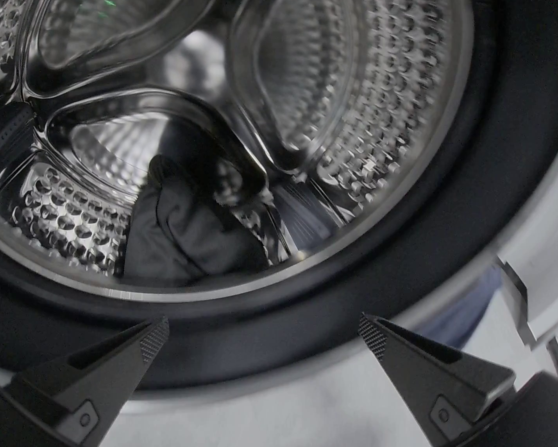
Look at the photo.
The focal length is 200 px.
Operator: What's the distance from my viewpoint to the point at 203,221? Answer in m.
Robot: 0.22
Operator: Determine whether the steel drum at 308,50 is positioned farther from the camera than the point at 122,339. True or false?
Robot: True
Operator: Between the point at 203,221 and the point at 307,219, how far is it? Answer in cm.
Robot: 14
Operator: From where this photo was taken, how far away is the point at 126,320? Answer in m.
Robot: 0.11
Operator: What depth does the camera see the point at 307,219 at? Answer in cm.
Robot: 28
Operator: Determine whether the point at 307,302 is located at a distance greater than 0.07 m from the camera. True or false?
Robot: True
